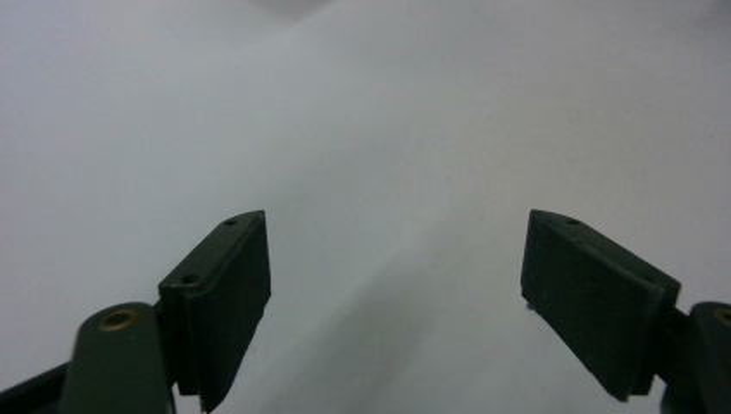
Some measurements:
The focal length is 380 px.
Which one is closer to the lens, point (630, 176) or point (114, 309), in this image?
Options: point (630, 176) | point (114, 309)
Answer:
point (114, 309)
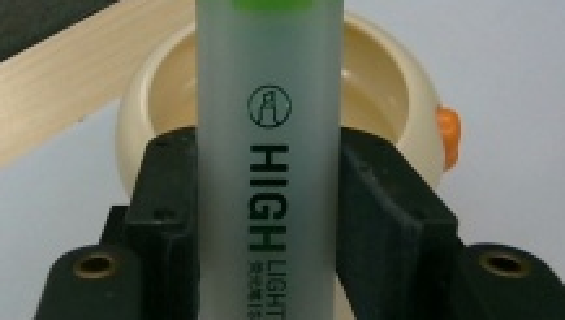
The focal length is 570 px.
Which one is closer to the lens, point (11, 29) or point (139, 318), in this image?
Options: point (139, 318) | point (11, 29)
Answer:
point (139, 318)
